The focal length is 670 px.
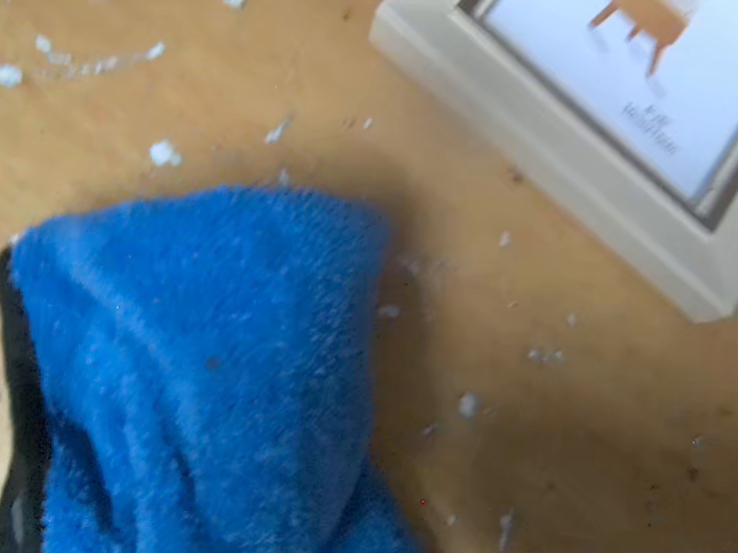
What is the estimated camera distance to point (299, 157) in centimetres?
21.7

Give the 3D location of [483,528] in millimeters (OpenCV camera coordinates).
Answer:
(37, 73, 207)

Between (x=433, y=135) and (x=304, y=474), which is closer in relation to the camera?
(x=304, y=474)

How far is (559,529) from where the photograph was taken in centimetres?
21.0

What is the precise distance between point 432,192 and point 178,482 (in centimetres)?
11.3

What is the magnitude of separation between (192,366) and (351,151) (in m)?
0.089

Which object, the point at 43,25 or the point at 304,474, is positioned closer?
the point at 304,474

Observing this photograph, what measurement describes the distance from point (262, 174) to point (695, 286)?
0.468 feet

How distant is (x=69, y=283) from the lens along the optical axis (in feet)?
0.578

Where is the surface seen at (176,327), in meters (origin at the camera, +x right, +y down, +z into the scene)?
(-0.044, 0.011, 0.162)

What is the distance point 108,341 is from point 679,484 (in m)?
0.179

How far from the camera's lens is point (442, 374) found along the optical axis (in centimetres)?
21.2

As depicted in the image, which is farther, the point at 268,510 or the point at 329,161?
the point at 329,161

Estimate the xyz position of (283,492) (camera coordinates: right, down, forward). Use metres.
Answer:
(-0.019, 0.047, 0.160)

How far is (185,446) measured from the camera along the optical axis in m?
0.162

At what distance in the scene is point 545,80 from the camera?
22.3 centimetres

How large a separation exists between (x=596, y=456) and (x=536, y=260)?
0.063m

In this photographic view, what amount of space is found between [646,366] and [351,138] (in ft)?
0.400

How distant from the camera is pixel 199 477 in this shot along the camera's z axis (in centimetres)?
15.9

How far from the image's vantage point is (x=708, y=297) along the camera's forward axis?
20.8cm

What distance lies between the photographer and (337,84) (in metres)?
0.222
